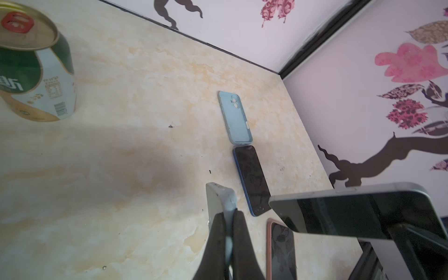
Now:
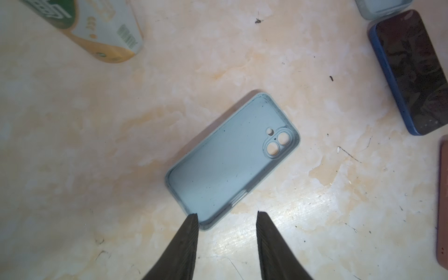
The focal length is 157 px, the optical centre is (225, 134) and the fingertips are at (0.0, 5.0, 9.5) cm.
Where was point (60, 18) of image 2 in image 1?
[12, 88]
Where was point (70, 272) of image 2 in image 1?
out of view
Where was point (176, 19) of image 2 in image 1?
[110, 107]
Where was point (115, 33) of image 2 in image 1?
[52, 105]
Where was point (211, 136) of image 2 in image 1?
[105, 200]
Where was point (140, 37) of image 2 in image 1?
[72, 110]
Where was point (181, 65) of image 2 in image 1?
[100, 138]
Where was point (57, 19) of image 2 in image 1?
[8, 88]
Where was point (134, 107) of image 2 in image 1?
[33, 161]
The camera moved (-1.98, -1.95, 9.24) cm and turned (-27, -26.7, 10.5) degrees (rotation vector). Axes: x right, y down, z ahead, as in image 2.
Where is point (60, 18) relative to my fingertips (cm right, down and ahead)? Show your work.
Match in image 1: (12, 88)
Lens distortion: small
Corrected for the turn = (12, 88) rotated by (27, 26.7, -10.5) degrees = (119, 57)
Parallax in x = 119 - 60 = 59 px
Pixels from centre = 119 - 225 = -106 px
Depth = (focal length * move right - pixels from centre * move ahead) / parallax = (157 * (-1.98) - (-106) * 9.24) / 59 = (-310.86 - (-979.44)) / 59 = 668.58 / 59 = 11.3 cm
Right of the camera ≈ -12.0 cm
Down from the camera ≈ -7.8 cm
From the fingertips = (right, down, depth) - fingertips = (-12.0, -7.8, 11.3) - (0.0, 5.0, 9.5) = (-12.0, -12.8, 1.8) cm
Would the fingertips close on that exact spot? no
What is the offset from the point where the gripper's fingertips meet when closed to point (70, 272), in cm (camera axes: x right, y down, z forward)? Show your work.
Match in image 1: out of view, so can't triangulate
Depth ≈ 15.8 cm
Right of the camera ≈ -15.6 cm
Down from the camera ≈ 13.1 cm
From the fingertips = (right, down, depth) - fingertips = (-15.6, 13.1, 15.8) - (0.0, 5.0, 9.5) = (-15.6, 8.1, 6.3) cm
Would the fingertips close on that exact spot? no
